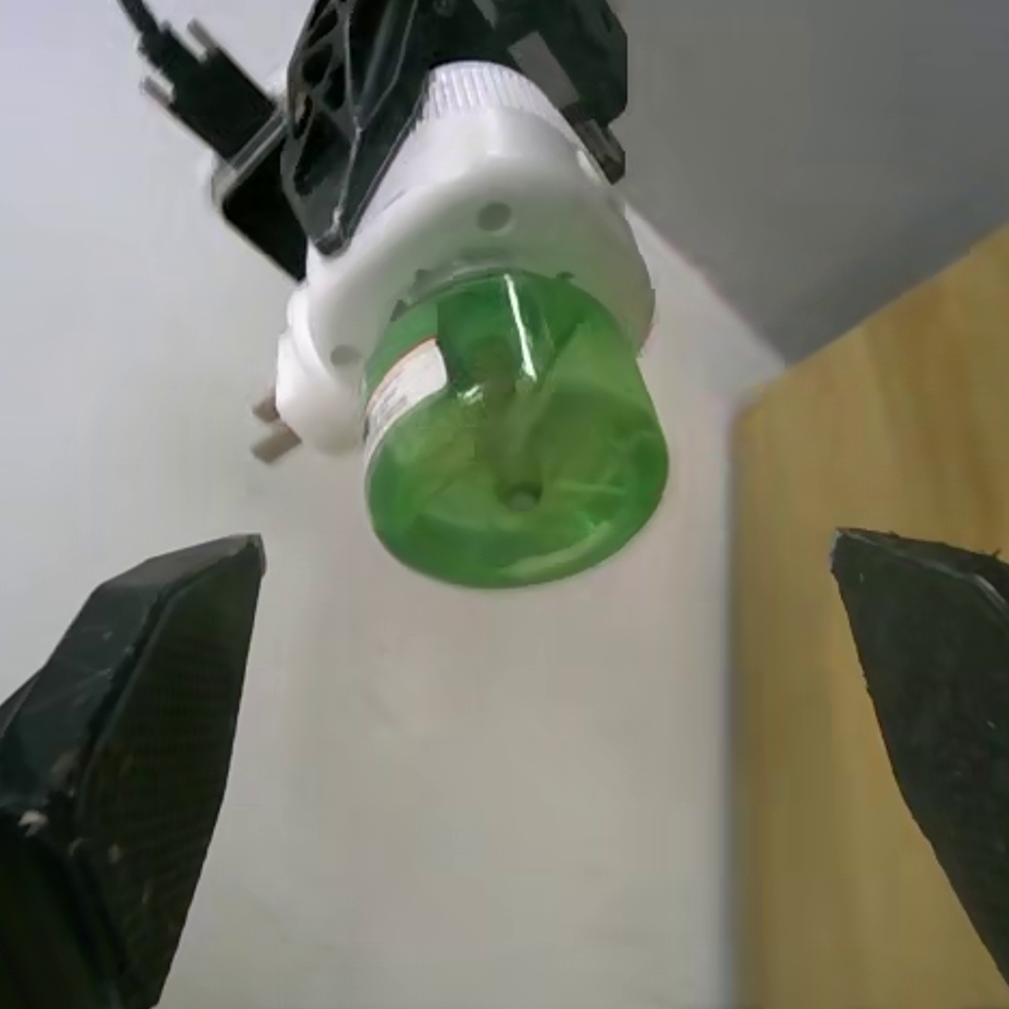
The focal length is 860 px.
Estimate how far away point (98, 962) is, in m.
0.065
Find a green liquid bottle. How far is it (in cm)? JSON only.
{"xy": [514, 443], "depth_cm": 12.8}
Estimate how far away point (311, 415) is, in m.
0.170
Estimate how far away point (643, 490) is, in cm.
13.6
